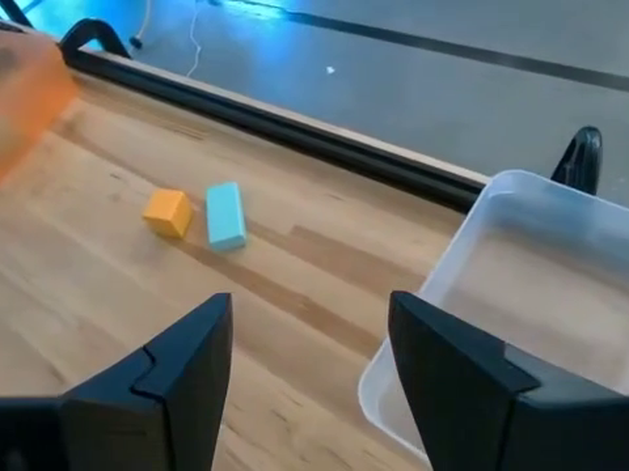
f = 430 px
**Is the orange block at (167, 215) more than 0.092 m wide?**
no

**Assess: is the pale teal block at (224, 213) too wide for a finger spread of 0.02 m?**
yes

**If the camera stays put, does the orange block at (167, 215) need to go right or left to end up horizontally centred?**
right

